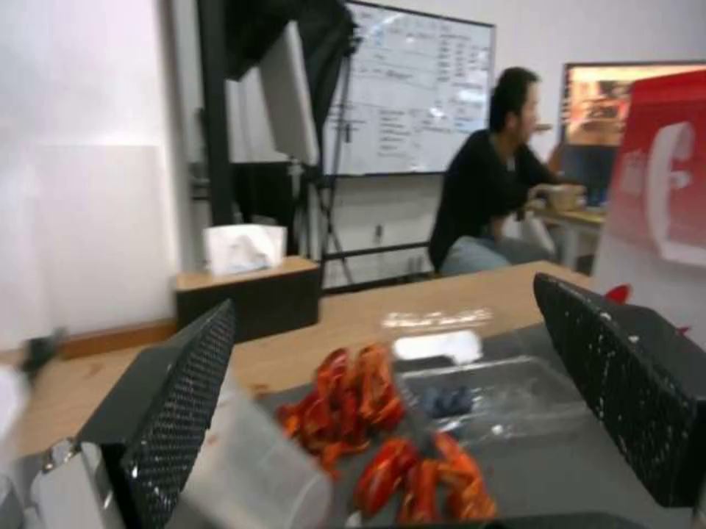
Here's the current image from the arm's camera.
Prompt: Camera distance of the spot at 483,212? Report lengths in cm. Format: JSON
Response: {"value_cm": 179}

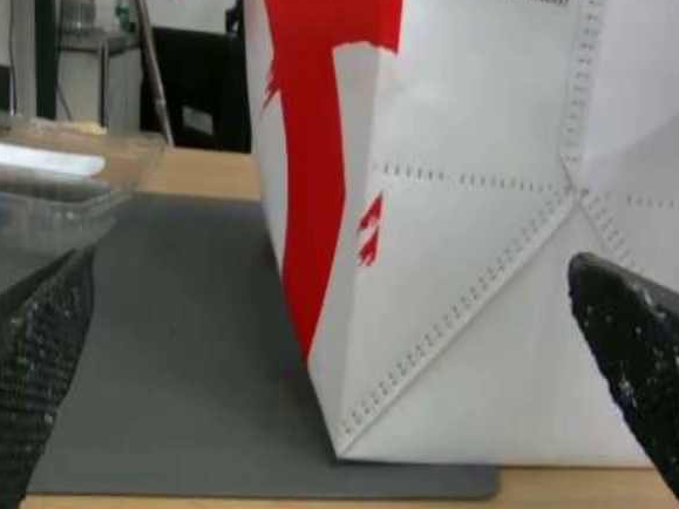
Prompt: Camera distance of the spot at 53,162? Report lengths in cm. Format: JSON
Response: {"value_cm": 51}

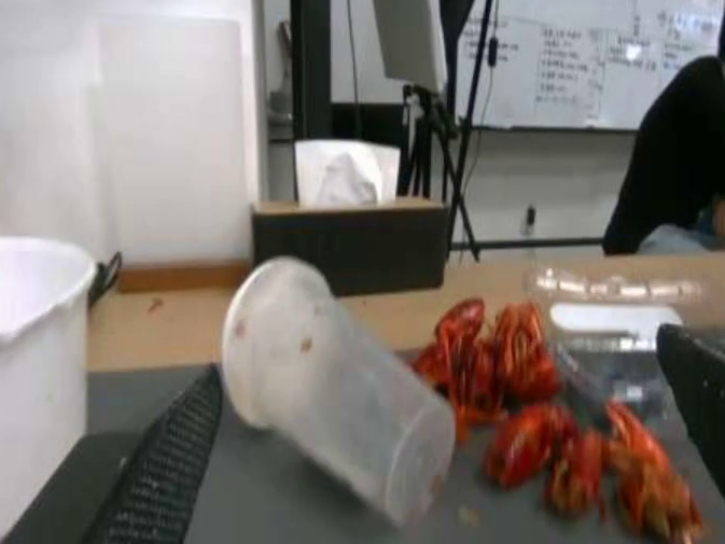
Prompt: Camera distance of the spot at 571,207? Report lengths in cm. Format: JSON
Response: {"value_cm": 287}

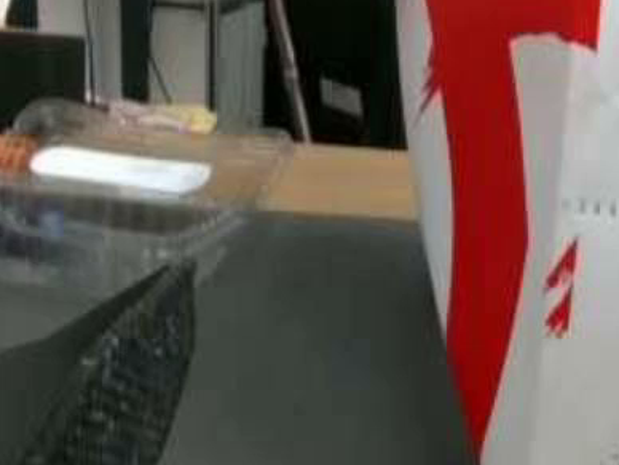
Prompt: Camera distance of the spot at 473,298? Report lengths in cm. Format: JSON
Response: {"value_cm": 26}

